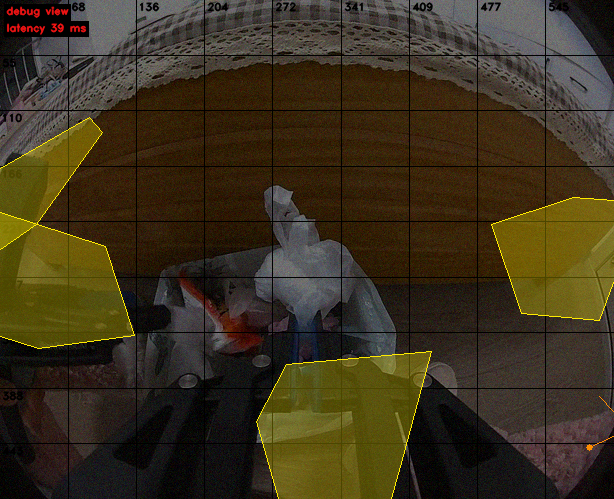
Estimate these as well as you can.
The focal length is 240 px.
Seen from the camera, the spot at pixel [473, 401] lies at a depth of 31 centimetres.
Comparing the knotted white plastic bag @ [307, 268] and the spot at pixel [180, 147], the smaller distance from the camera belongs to the knotted white plastic bag @ [307, 268].
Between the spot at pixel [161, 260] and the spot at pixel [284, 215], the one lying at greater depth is the spot at pixel [161, 260].
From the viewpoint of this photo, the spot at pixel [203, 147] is 18 centimetres away.
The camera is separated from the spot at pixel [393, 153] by 18 centimetres.
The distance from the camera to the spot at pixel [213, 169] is 20 centimetres.
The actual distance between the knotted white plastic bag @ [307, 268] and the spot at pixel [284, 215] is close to 3 centimetres.
